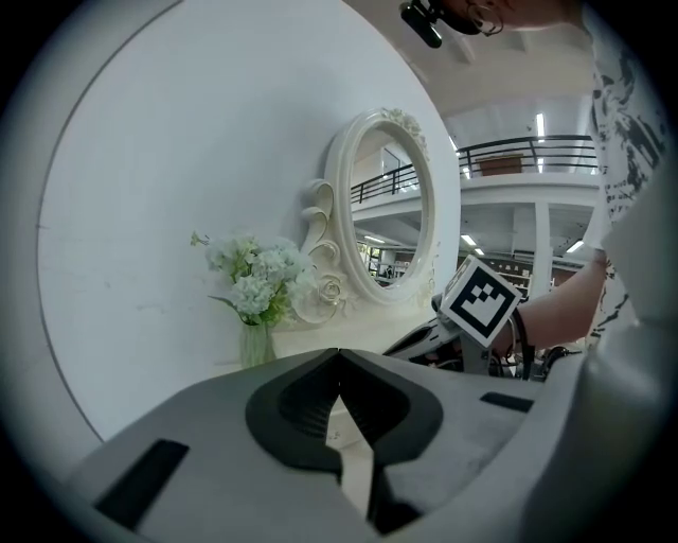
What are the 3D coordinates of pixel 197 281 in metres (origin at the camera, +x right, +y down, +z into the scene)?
(-0.267, 0.019, 0.250)

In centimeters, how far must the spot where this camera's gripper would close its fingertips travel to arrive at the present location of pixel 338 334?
25.6

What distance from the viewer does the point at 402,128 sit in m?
0.437

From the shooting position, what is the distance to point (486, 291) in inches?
4.80

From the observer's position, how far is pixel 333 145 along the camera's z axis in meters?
0.339

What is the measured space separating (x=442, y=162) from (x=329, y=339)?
0.999m

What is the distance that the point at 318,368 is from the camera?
8.1cm

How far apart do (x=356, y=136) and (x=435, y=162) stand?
52.6 cm

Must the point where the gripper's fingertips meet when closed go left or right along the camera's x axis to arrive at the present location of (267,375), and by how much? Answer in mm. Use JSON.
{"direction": "left", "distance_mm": 43}

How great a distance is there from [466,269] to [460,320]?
0.173ft

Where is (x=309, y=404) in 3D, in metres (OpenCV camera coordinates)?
(-0.015, 0.073, 0.072)

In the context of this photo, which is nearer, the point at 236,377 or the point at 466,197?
the point at 236,377

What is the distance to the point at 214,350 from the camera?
27.3 cm

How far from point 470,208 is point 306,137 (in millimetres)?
3575

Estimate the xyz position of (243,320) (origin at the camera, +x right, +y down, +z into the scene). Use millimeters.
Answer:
(-163, 85, 248)

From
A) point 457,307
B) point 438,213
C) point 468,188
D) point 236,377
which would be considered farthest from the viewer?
point 468,188

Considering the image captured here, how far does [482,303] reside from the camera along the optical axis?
122 millimetres

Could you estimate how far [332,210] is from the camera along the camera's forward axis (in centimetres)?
33.3

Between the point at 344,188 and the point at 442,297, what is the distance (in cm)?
29.1

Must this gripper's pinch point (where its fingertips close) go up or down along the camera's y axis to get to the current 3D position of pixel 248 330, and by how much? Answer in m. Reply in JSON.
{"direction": "down", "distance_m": 0.048}

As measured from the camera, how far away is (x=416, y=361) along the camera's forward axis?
16.7 cm

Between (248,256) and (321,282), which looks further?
(321,282)

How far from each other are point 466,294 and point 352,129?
0.439 metres

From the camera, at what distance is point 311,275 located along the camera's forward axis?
0.240 meters

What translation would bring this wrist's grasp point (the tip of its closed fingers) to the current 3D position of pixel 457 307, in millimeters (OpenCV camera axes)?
(109, -19, 24)

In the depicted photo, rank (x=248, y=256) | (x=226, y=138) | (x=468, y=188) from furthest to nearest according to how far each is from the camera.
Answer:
(x=468, y=188)
(x=226, y=138)
(x=248, y=256)

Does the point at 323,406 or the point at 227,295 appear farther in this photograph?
the point at 227,295
